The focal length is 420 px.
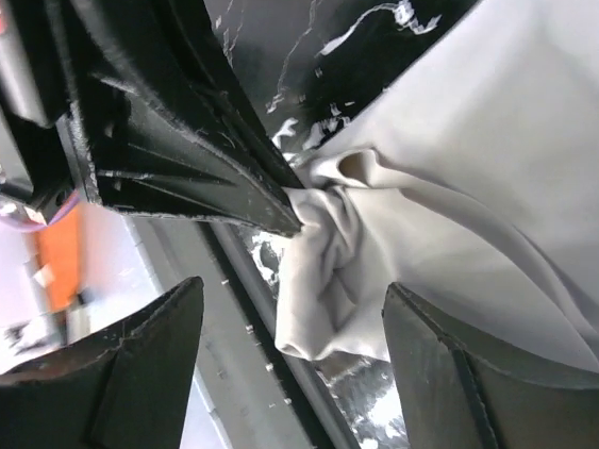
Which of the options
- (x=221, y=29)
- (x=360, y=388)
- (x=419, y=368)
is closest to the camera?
(x=419, y=368)

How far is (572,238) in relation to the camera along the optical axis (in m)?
0.108

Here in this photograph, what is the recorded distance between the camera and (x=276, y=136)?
0.198m

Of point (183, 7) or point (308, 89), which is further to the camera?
point (308, 89)

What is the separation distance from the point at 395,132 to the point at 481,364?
8.9cm

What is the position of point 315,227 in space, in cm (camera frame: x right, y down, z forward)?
(0.6, 0.1, 16.0)

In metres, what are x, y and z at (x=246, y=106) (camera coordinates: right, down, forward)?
(-0.019, -0.042, 0.151)

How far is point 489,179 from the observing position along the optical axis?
122mm

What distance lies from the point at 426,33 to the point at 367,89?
1.11 inches

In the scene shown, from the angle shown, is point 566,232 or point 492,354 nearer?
point 492,354

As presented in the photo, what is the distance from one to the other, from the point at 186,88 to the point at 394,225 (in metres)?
0.081

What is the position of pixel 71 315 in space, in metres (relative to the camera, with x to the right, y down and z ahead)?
(-0.440, 0.176, 0.790)

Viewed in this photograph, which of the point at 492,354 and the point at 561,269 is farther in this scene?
the point at 561,269

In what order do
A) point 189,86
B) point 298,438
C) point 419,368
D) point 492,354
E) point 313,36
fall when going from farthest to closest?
point 298,438, point 313,36, point 189,86, point 419,368, point 492,354

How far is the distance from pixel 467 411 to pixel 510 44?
0.092 m

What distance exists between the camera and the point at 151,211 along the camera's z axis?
165mm

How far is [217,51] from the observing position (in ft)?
0.460

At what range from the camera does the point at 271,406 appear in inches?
10.01

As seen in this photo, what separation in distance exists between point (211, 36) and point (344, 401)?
0.167m

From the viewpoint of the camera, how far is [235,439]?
0.996 ft

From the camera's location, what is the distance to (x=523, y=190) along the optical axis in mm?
115

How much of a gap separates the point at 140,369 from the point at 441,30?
123 millimetres

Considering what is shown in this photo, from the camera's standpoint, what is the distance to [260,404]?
26.4cm
